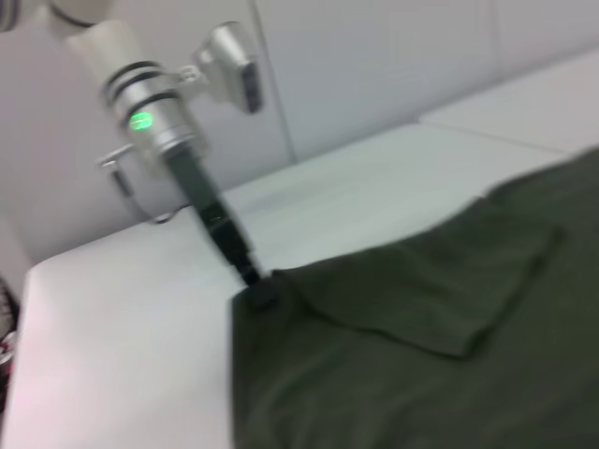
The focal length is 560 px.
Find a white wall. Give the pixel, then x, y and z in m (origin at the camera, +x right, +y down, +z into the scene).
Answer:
(374, 66), at (0.107, -0.245, 0.876)

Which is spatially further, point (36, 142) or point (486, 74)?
point (486, 74)

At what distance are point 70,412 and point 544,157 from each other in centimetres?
52.8

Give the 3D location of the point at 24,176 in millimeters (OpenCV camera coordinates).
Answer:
(-355, -62, 723)

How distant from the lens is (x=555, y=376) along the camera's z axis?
33.0cm

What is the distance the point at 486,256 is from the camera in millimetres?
465

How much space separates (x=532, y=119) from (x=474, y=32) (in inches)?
9.48

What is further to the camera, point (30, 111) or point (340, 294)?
point (30, 111)

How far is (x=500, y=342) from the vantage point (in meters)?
0.368

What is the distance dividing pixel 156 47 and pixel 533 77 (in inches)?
24.15

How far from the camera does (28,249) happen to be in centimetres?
75.2

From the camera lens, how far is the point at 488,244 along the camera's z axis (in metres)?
0.481

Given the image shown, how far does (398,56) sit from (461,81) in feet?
0.438

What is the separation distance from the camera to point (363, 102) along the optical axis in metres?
0.887

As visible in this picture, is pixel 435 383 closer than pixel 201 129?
Yes

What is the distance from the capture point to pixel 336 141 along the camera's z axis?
2.918 feet

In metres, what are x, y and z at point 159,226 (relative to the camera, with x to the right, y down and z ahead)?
(-0.192, 0.002, 0.748)

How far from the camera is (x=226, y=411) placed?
0.379 meters
